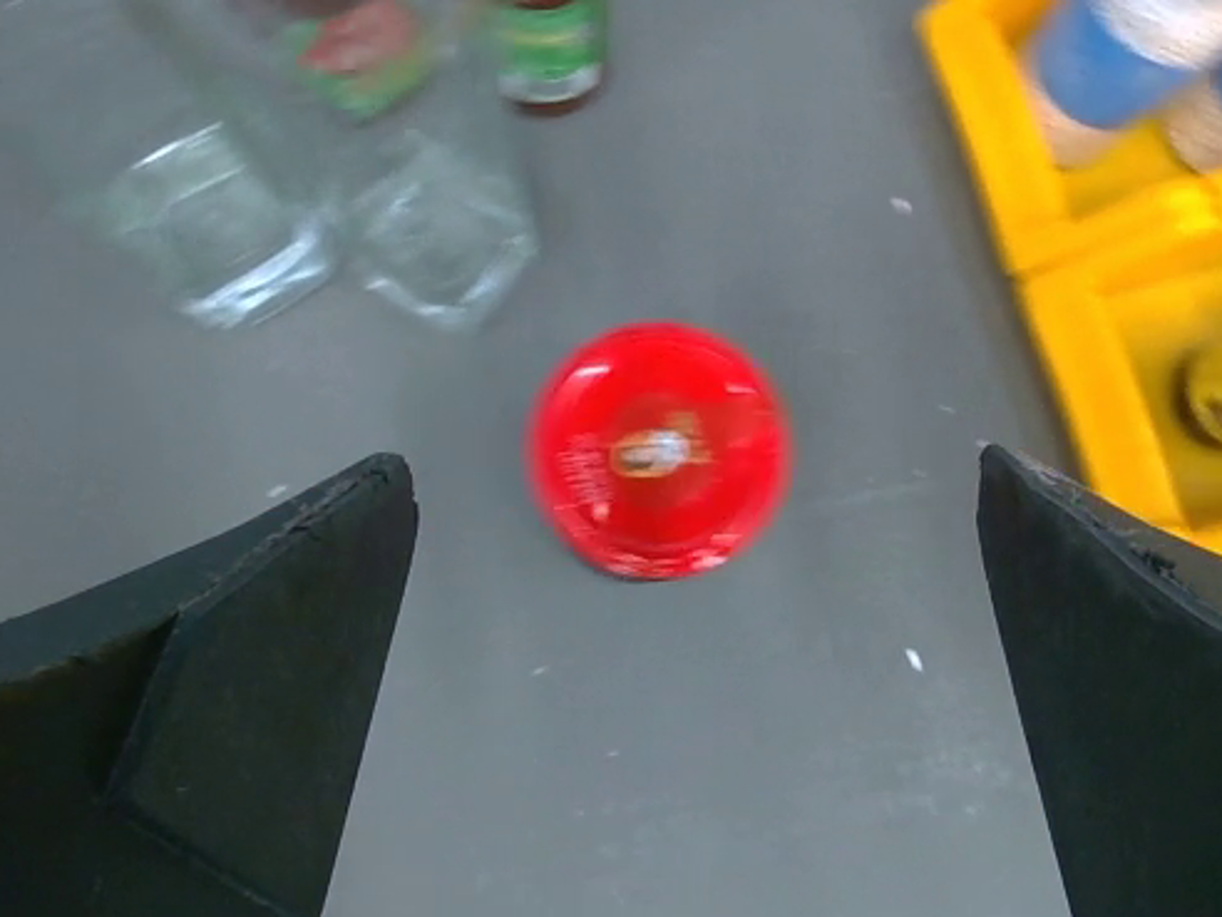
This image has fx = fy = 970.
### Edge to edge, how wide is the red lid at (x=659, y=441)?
Maybe 6.5 centimeters.

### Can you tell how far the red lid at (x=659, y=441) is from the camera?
24.7 centimeters from the camera.

